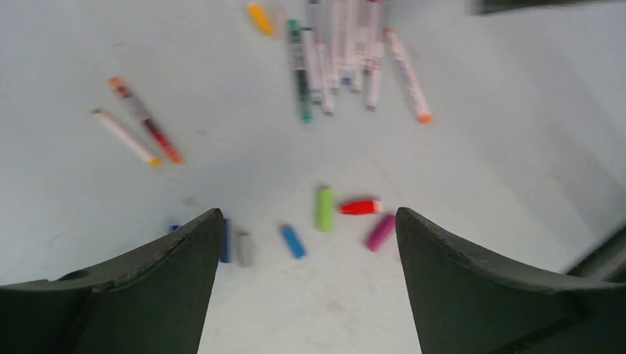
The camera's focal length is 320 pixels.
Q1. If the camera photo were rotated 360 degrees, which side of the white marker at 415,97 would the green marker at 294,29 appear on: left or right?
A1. left

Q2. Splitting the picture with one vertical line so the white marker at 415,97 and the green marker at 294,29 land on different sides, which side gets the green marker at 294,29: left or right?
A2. left

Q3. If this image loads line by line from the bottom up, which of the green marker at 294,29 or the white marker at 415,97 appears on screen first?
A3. the white marker

